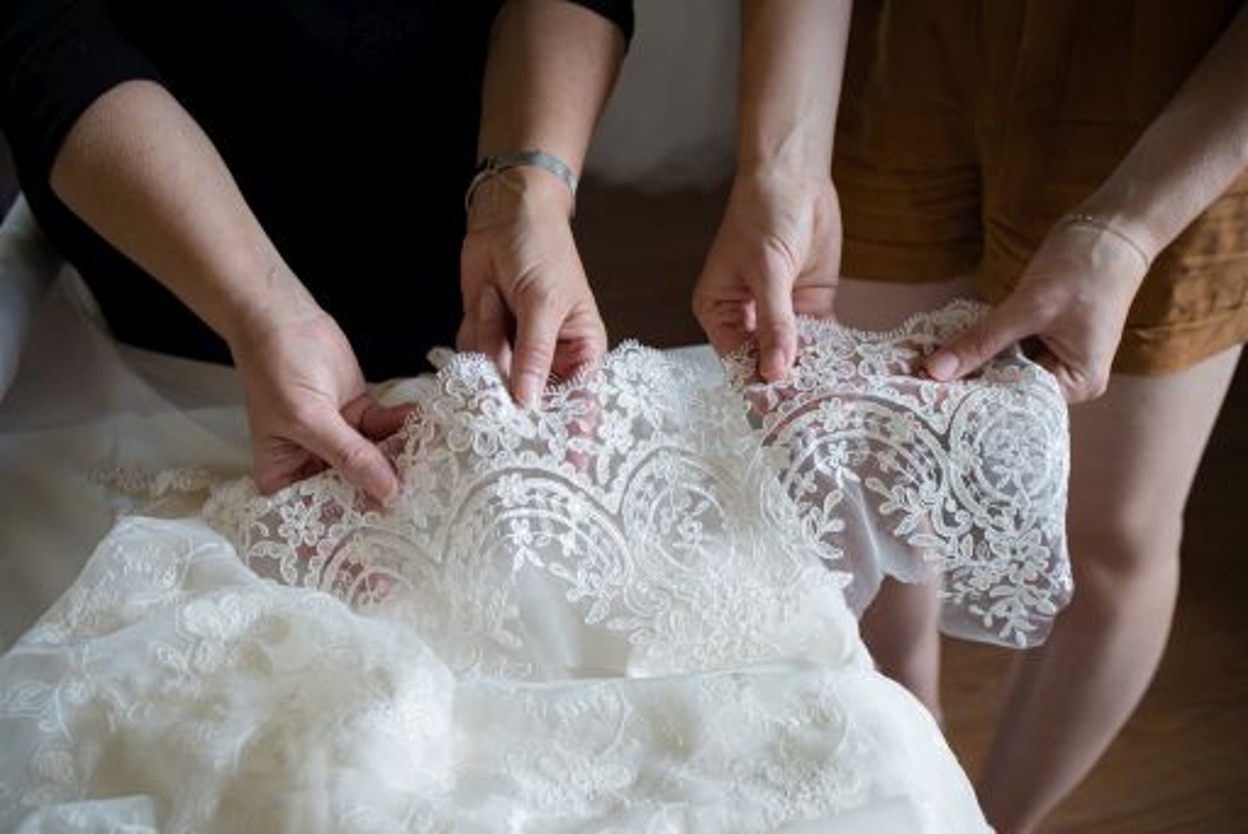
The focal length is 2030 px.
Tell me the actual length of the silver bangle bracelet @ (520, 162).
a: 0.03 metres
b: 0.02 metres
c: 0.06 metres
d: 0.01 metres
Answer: c
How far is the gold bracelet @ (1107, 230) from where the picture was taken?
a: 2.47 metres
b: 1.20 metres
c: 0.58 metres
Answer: b
